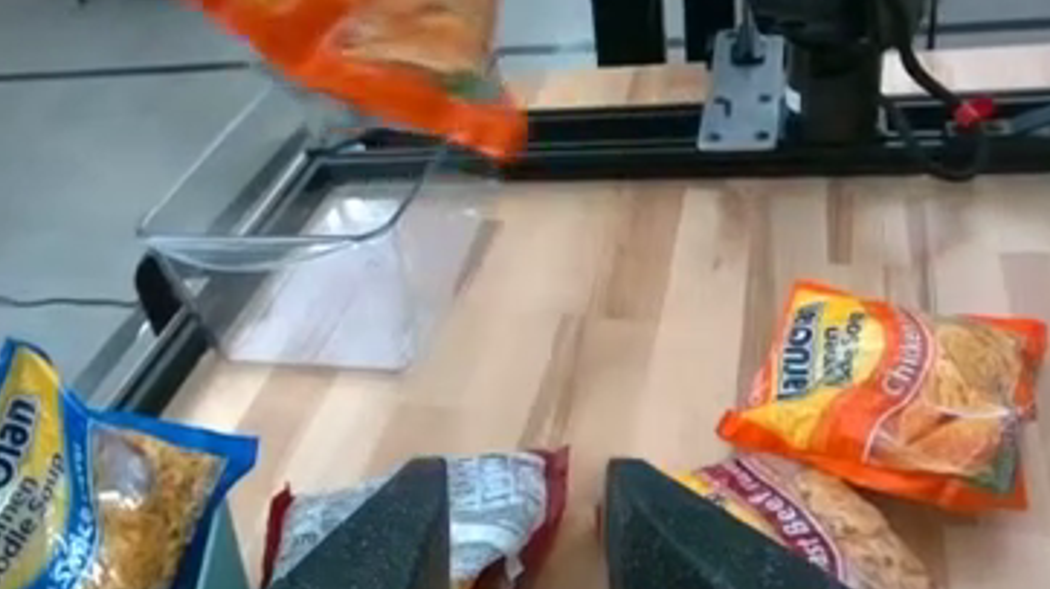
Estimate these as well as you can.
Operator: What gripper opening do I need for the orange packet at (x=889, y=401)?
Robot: About 0.110 metres.
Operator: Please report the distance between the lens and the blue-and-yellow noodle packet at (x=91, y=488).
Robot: The depth is 0.370 metres.
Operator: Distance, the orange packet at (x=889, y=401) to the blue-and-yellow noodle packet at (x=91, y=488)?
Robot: 0.331 metres
